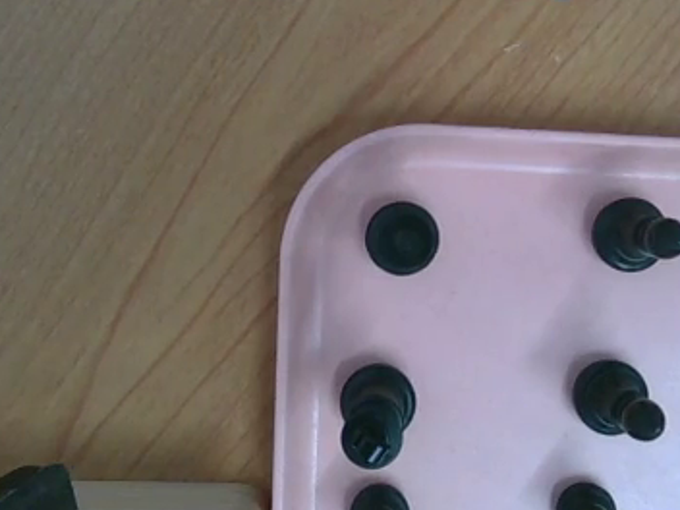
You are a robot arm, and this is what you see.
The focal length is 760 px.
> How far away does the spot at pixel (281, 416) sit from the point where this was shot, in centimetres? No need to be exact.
19 centimetres
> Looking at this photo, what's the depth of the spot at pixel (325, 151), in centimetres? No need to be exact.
20 centimetres
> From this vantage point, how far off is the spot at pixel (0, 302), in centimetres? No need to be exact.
21 centimetres
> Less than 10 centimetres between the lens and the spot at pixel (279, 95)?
Nope
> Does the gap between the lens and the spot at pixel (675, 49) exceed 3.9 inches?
Yep
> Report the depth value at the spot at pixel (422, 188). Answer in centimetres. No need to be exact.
20 centimetres
